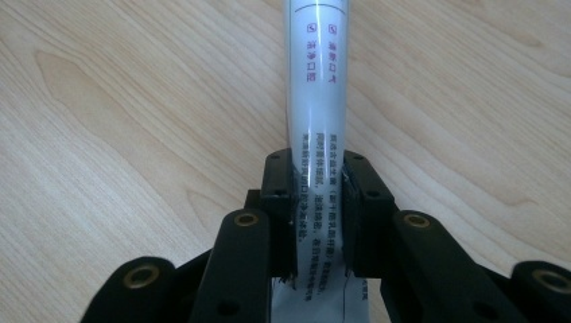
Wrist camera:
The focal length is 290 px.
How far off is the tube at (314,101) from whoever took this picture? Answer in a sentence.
The depth of the tube at (314,101) is 9.3 cm.
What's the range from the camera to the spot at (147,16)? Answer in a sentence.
The spot at (147,16) has a depth from the camera of 18.7 cm.
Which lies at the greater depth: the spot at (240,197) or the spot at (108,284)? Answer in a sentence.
Of the spot at (240,197) and the spot at (108,284), the more remote from the camera is the spot at (240,197).
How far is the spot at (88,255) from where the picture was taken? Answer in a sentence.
The distance from the camera to the spot at (88,255) is 15.4 cm.
